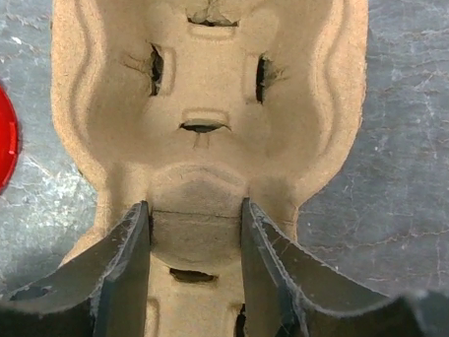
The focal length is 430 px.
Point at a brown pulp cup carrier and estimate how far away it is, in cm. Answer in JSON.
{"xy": [211, 15], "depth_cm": 17.3}
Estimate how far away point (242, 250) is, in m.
0.137
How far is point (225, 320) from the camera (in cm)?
18.3
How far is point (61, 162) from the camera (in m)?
0.240
